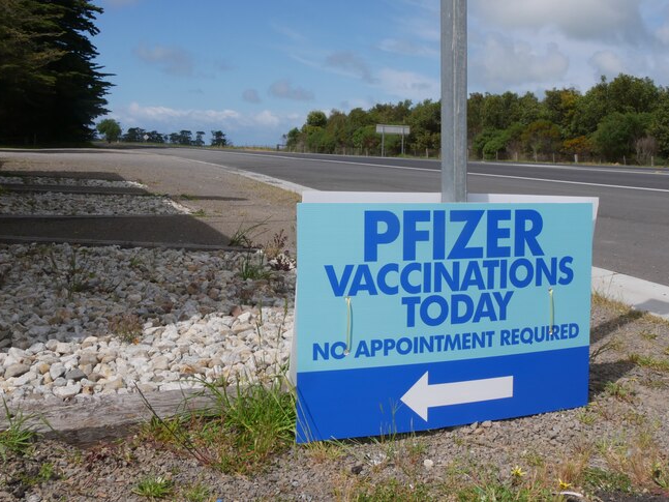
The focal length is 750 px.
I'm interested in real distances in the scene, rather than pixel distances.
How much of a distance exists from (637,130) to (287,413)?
53.3 metres

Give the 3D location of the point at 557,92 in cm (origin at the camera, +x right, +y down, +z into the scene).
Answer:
(2000, -1417, 6677)

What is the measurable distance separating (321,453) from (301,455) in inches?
3.6

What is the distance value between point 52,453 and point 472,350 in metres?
1.86

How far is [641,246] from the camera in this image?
30.3 ft

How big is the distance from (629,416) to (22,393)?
291 cm

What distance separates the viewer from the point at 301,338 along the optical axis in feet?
10.8

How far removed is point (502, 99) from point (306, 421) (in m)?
74.0

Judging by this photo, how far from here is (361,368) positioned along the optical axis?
11.1 ft

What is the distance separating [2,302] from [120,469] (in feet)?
8.34

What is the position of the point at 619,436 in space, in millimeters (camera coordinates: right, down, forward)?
(1314, 853, 3422)

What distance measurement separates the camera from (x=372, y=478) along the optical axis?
3.02 m

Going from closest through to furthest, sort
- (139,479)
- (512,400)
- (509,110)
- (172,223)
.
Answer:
(139,479) < (512,400) < (172,223) < (509,110)

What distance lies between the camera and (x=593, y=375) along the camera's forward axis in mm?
4268

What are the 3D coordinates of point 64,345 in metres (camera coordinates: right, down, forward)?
(-1.52, 0.53, 4.33)

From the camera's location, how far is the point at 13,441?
3004 mm

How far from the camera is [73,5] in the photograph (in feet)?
193

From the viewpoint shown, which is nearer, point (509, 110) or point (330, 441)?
point (330, 441)

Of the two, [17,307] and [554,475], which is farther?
[17,307]

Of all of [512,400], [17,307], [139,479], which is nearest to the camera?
[139,479]

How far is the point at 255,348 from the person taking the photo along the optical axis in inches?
175

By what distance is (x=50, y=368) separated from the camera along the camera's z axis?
3.96m

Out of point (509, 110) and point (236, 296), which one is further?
point (509, 110)
